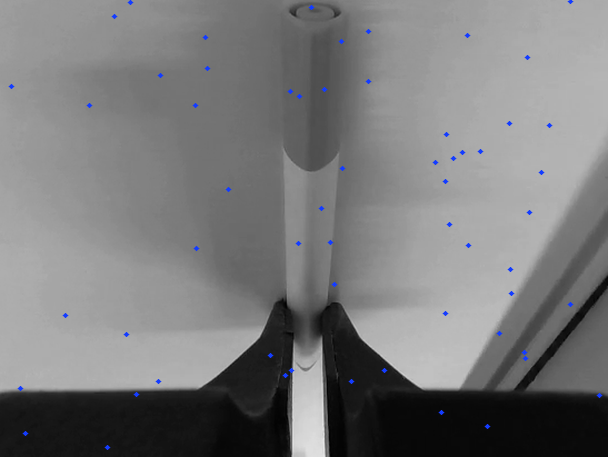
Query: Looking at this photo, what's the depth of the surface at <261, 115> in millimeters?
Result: 99 mm
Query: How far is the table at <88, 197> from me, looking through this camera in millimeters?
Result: 112 mm
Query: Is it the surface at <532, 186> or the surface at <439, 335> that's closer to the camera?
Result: the surface at <532, 186>
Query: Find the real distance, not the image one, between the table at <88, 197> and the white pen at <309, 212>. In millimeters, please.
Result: 56 mm
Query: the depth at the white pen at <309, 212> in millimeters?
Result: 105 mm
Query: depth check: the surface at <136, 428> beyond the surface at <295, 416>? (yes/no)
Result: no
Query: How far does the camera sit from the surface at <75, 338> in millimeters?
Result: 157 mm
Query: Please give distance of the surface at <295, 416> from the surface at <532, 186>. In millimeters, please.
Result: 155 mm
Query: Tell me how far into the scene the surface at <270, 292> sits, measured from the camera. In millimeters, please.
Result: 145 mm
